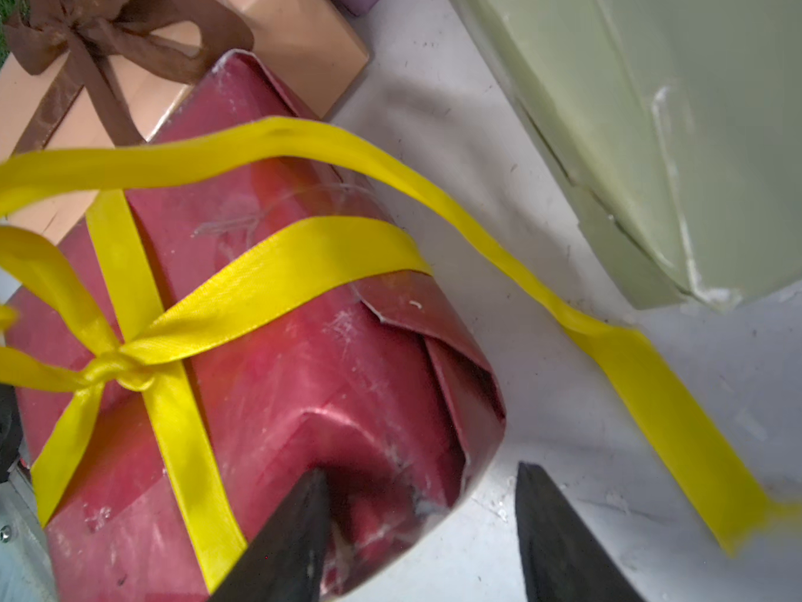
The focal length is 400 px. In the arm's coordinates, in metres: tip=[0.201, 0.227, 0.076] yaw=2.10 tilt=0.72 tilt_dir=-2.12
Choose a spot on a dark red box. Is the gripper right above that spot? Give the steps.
Dark red box: at (350, 371)
Where the gripper would land: (420, 490)
Gap right in the image ≈ -0.012 m
Gap up in the image ≈ 0.027 m
Image right, in the arm's axes = (cos(yaw), sin(yaw)) = (cos(2.10), sin(2.10)) = (-0.505, 0.863)
Image up, in the arm's axes = (-sin(yaw), cos(yaw)) = (-0.863, -0.505)
Move = gap right × image right + gap up × image up = -0.012 × (-0.505, 0.863) + 0.027 × (-0.863, -0.505) = (-0.017, -0.024) m
New position = tip + move = (0.201, 0.227) + (-0.017, -0.024) = (0.184, 0.203) m
Length of the move = √((-0.017)² + (-0.024)²) = 0.029 m
Lined up (within 0.02 m)? 0.029 ≥ 0.02, so no
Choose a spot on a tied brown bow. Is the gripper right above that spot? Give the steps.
Tied brown bow: at (104, 16)
Where the gripper would land: (420, 490)
Gap right in the image ≈ -0.130 m
Gap up in the image ≈ 0.148 m
Image right, in the arm's axes = (cos(yaw), sin(yaw)) = (cos(2.10), sin(2.10)) = (-0.505, 0.863)
Image up, in the arm's axes = (-sin(yaw), cos(yaw)) = (-0.863, -0.505)
Move = gap right × image right + gap up × image up = -0.130 × (-0.505, 0.863) + 0.148 × (-0.863, -0.505) = (-0.062, -0.187) m
New position = tip + move = (0.201, 0.227) + (-0.062, -0.187) = (0.139, 0.040) m
Length of the move = √((-0.062)² + (-0.187)²) = 0.197 m
Lined up (within 0.02 m)? 0.197 ≥ 0.02, so no
